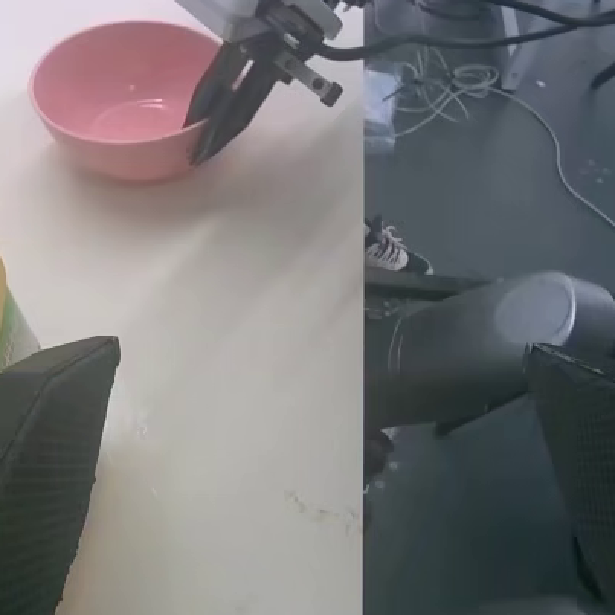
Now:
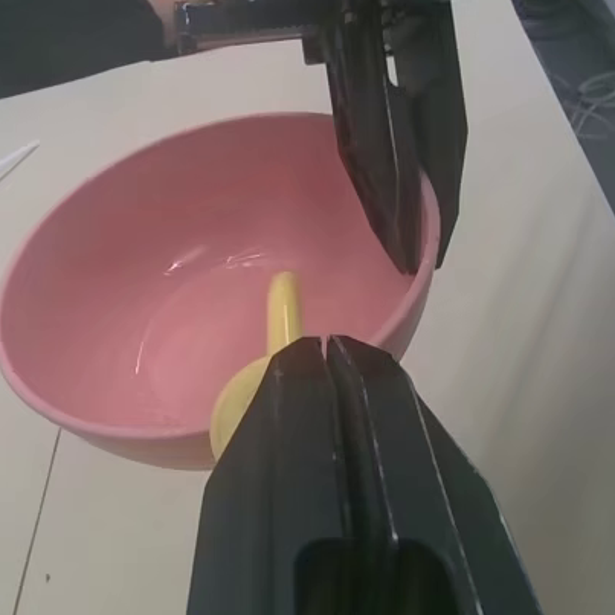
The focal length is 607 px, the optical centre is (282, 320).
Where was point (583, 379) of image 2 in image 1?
[286, 268]
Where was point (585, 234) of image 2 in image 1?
[339, 153]
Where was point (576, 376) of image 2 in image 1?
[280, 264]
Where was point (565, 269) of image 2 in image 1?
[310, 177]
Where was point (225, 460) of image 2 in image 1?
on the gripper
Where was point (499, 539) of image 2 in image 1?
on the gripper
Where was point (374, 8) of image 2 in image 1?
moved
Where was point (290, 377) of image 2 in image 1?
on the gripper
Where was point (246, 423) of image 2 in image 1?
on the gripper
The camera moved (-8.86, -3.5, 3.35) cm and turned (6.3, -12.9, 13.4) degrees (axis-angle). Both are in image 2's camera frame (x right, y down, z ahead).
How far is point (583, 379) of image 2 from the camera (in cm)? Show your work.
In image 1: (286, 268)
Lens distortion: small
Without the rotation = (286, 268) rotated by (-6.3, 12.9, -13.4) degrees = (419, 318)
Parallax in x = 419 - 583 = -164 px
Pixels from centre = 419 - 282 = 137 px
Depth = (focal length × move right - pixels from centre × move ahead) / parallax = (607 × (-8.86) - 137 × 3.35) / (-164) = (-5378.02 - 458.95) / (-164) = -5836.97 / (-164) = 35.6 cm
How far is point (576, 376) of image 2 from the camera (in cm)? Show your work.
In image 1: (280, 264)
Lens distortion: small
Without the rotation = (280, 264) rotated by (-6.3, 12.9, -13.4) degrees = (412, 316)
Parallax in x = 412 - 576 = -164 px
Pixels from centre = 412 - 282 = 130 px
Depth = (focal length × move right - pixels from centre × move ahead) / parallax = (607 × (-8.86) - 130 × 3.35) / (-164) = (-5378.02 - 435.5) / (-164) = -5813.52 / (-164) = 35.4 cm
